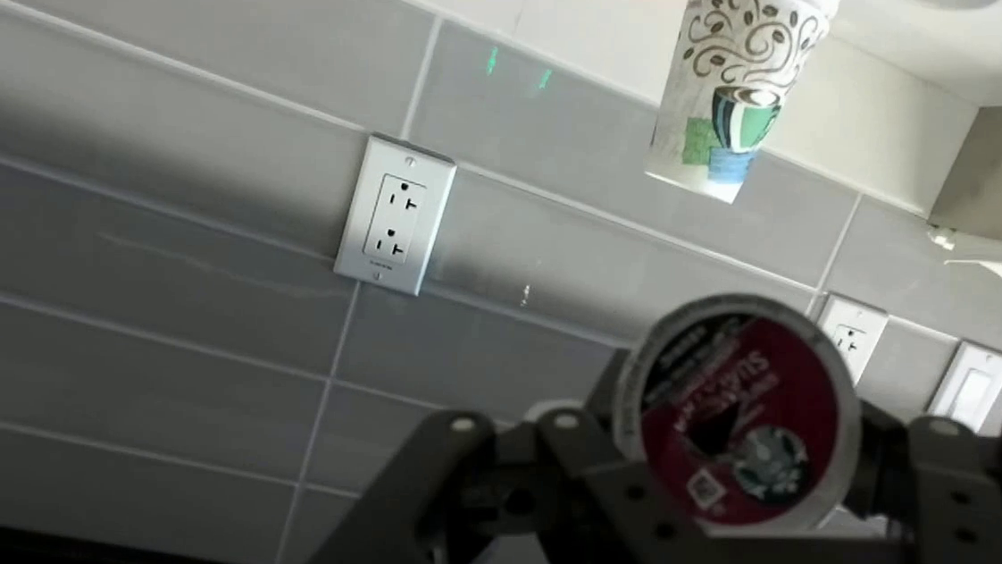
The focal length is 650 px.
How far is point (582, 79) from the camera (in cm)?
52.9
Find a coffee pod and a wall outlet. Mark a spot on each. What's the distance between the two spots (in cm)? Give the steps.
Coffee pod: pixel (777, 388), depth ≈ 13.6 cm
Wall outlet: pixel (395, 214), depth ≈ 52.6 cm
Gap in the image plane ≈ 21.2 cm
Depth gap = 52.6 - 13.6 = 39.0 cm
Total distance = √(gap in the image plane² + depth gap²) = √(21.2² + 39.0²) = 44.4 cm
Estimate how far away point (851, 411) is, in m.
0.127
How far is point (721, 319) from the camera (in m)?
0.138
